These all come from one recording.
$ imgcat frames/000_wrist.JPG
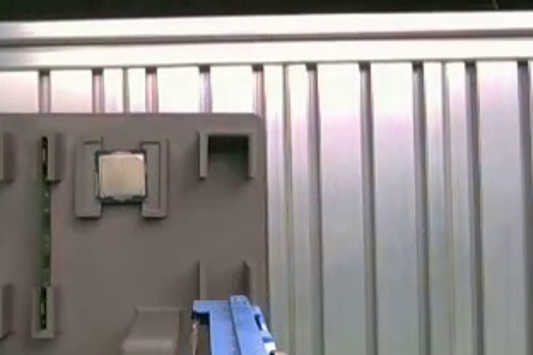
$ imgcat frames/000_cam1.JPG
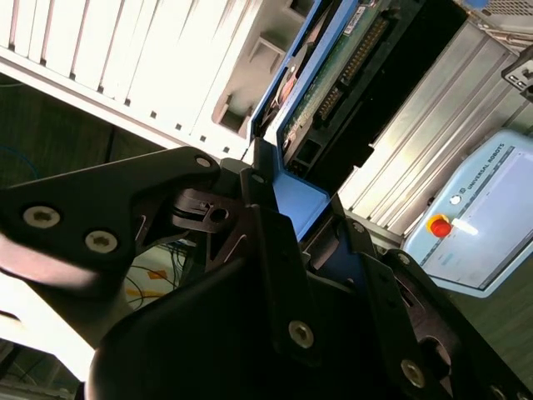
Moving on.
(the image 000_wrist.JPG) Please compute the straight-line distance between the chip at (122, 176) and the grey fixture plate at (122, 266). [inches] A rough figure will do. About 3 inches.
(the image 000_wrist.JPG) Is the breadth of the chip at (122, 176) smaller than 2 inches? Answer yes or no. Yes.
